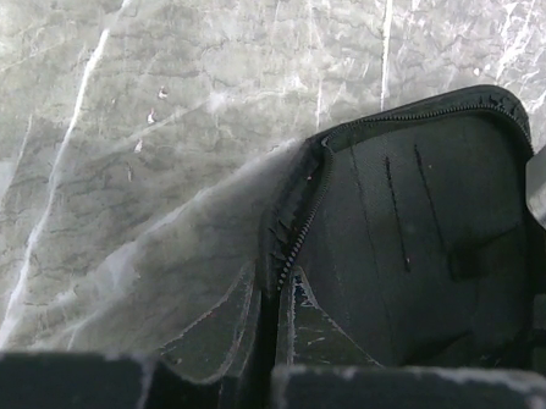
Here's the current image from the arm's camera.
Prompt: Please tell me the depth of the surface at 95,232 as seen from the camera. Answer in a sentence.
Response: The range from the camera to the surface at 95,232 is 0.155 m.

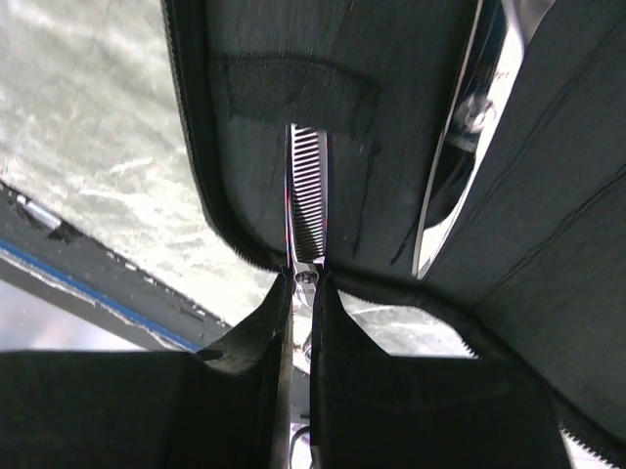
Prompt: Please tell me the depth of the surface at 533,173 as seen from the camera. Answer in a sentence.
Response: The range from the camera to the surface at 533,173 is 0.104 m.

